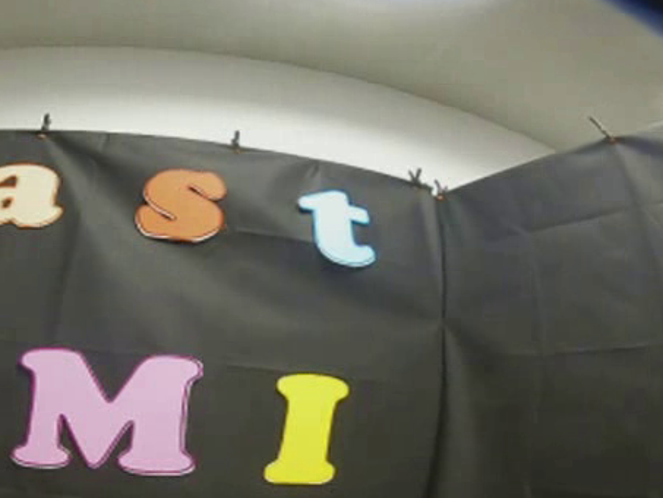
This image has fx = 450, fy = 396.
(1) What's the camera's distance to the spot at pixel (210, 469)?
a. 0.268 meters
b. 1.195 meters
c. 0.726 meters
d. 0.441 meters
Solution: c
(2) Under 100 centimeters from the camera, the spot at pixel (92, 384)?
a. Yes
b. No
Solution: a
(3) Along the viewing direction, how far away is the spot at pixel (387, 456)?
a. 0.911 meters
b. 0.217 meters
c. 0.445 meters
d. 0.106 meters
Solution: a
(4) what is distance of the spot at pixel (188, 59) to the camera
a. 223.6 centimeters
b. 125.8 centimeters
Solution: b
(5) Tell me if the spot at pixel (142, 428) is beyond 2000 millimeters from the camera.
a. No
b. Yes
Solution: a
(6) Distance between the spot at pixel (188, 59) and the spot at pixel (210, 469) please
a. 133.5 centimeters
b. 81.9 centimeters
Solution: a
